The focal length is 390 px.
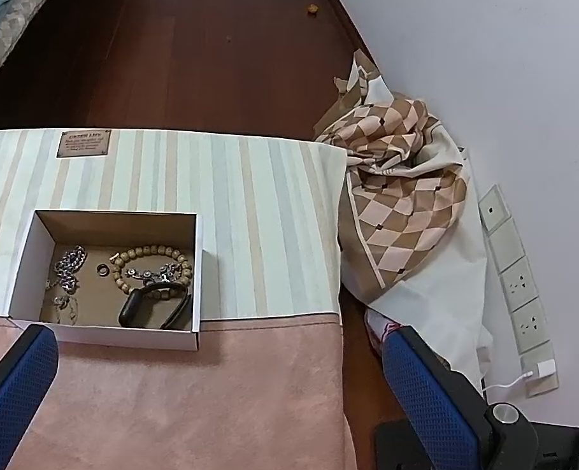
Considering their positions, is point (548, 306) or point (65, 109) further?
point (65, 109)

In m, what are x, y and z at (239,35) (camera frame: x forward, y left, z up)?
(1.432, 0.179, 0.803)

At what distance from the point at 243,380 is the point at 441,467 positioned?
1.031 feet

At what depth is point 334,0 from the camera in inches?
64.13

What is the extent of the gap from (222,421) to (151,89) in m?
1.143

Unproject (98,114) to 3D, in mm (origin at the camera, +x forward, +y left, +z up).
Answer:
(1093, 593, 381)

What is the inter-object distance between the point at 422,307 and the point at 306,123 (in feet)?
2.361

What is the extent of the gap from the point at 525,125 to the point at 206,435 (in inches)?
30.07

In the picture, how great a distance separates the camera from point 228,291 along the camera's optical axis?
0.415m

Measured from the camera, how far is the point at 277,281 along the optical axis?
432 millimetres

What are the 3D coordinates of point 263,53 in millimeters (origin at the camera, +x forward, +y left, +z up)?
(1382, 80, 686)

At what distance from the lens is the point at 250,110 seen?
121.0 centimetres

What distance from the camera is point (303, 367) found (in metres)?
0.388

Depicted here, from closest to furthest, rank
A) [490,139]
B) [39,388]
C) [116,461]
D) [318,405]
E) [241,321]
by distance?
[39,388] → [116,461] → [318,405] → [241,321] → [490,139]

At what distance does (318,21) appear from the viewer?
1590 millimetres

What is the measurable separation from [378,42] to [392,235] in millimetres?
849

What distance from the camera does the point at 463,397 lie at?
8.2 centimetres

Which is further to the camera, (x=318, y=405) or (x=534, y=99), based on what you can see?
(x=534, y=99)

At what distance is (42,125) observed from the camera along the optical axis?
3.384ft

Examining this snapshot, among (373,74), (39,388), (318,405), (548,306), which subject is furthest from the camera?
(373,74)

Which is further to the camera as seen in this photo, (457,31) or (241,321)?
(457,31)

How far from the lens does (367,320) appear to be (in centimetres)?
83.9

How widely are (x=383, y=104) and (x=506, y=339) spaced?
588 millimetres
